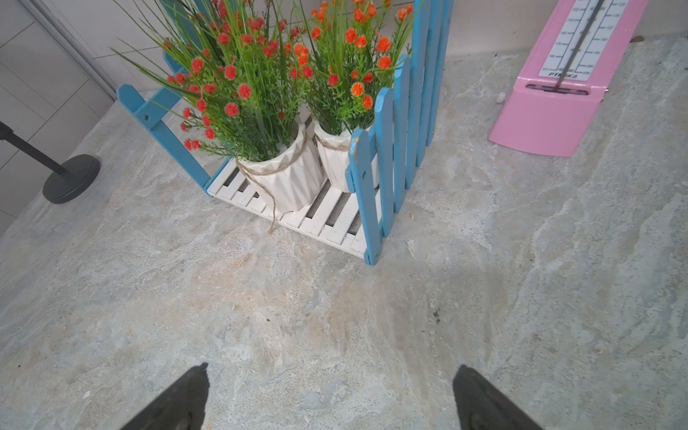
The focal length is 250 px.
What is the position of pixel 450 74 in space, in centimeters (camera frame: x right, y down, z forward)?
(17.7, -21.8, 44.7)

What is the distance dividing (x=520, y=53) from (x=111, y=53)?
0.882 meters

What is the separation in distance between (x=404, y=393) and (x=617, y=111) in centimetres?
41.5

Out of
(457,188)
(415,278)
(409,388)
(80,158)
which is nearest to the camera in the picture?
(409,388)

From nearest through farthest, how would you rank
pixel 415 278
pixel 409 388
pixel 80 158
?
pixel 409 388, pixel 415 278, pixel 80 158

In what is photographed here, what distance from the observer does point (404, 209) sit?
0.332 meters

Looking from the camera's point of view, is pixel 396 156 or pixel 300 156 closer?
pixel 396 156

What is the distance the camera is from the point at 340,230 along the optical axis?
1.024ft

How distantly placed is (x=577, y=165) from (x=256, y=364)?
0.428 metres

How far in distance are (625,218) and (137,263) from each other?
0.623 metres

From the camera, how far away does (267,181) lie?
0.956ft

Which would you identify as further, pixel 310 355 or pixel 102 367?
pixel 102 367

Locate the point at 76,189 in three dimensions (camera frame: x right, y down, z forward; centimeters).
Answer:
(-54.9, -4.9, 49.7)

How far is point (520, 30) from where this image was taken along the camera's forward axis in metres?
0.445

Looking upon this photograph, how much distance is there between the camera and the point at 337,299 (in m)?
0.290

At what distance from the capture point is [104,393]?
0.927 feet

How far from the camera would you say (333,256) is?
31.8 centimetres

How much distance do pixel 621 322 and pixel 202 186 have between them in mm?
515

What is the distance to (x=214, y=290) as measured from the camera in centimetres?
32.6

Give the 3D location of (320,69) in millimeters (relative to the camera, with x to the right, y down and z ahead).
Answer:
(-23, -128, 248)

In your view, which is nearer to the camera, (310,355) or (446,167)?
(310,355)

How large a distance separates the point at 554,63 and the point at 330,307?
0.339 m

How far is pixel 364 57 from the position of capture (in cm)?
22.4
